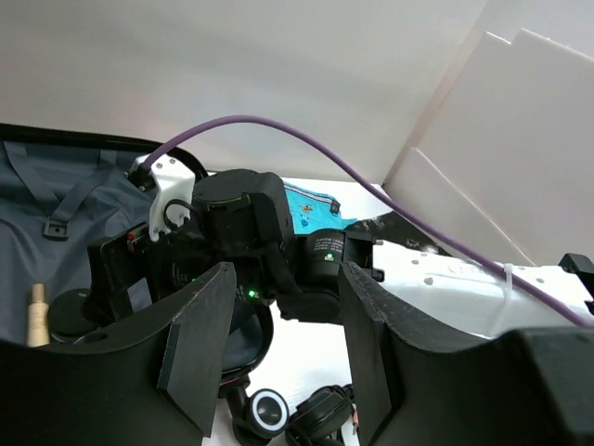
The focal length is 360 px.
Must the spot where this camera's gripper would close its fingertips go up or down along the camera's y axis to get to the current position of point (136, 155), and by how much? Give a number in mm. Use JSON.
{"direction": "up", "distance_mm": 134}

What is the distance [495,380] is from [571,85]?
932 millimetres

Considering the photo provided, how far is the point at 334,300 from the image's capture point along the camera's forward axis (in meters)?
0.289

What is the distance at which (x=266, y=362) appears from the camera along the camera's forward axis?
20.66 inches

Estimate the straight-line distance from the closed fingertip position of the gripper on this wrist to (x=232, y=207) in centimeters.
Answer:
12.8

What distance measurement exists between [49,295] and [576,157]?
94.9cm

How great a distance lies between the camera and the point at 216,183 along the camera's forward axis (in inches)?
11.46

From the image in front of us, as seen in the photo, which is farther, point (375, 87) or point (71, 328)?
point (375, 87)

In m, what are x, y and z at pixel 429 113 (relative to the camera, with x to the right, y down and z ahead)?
(0.364, -0.321, 1.014)

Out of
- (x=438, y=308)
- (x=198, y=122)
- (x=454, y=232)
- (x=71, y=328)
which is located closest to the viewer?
(x=438, y=308)

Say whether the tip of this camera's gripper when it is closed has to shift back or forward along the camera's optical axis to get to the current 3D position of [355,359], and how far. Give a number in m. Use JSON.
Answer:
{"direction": "back", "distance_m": 0.040}

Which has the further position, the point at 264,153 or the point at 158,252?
the point at 264,153

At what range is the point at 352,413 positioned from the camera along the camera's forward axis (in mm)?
461

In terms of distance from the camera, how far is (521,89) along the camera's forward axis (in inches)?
32.09

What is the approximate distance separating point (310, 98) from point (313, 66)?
73 mm

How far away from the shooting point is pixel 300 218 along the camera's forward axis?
0.763m

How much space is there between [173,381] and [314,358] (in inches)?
20.32

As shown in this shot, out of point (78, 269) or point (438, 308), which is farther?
point (78, 269)

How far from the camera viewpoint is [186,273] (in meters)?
0.313

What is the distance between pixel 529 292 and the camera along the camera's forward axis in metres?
0.297

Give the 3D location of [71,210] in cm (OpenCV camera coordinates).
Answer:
(-32.9, -2.6, 51.8)

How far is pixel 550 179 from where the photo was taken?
773 mm

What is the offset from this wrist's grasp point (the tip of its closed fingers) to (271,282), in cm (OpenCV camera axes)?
(-1.7, 2.8, 15.2)

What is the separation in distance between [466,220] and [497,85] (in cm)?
33.2

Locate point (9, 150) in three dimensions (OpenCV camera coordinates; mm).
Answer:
(-396, -107, 491)

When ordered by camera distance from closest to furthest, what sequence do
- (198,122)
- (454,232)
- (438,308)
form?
(438,308) → (198,122) → (454,232)

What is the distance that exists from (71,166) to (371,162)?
759 millimetres
